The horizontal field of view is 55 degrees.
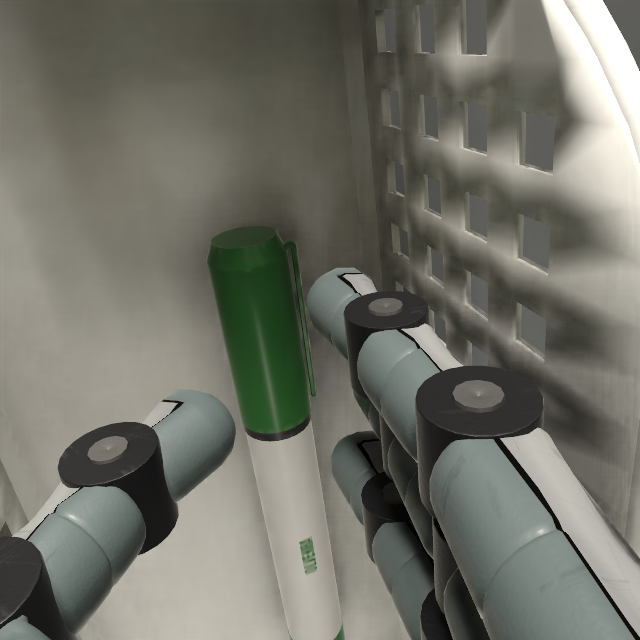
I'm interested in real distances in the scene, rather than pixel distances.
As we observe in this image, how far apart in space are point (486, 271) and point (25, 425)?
11.9 cm

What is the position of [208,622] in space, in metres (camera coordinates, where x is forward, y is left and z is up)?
(0.196, 0.035, -0.096)

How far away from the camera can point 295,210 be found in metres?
0.145

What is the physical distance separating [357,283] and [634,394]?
50 millimetres

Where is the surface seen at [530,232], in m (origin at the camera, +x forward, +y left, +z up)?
(0.162, -0.056, 0.023)

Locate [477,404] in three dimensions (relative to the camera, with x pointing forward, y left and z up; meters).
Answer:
(0.070, -0.018, -0.010)

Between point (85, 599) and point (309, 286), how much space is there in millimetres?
89

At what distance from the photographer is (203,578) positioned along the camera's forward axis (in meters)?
0.187

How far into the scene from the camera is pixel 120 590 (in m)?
0.183

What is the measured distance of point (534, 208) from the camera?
0.085 m

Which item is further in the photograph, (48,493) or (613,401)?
(48,493)

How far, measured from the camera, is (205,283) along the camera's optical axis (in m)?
0.148

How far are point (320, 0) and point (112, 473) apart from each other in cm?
10.1

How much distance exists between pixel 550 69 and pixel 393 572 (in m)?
0.080

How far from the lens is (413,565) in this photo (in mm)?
100

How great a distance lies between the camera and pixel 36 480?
161mm

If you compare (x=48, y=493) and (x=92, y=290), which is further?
(x=48, y=493)

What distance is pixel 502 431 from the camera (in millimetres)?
66

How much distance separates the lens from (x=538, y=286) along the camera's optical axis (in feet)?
0.293

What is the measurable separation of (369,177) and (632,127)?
0.264ft

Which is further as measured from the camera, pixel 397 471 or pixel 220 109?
pixel 220 109

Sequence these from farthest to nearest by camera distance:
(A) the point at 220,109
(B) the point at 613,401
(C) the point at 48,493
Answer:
(C) the point at 48,493 > (A) the point at 220,109 > (B) the point at 613,401

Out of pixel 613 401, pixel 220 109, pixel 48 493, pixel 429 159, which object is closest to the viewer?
pixel 613 401
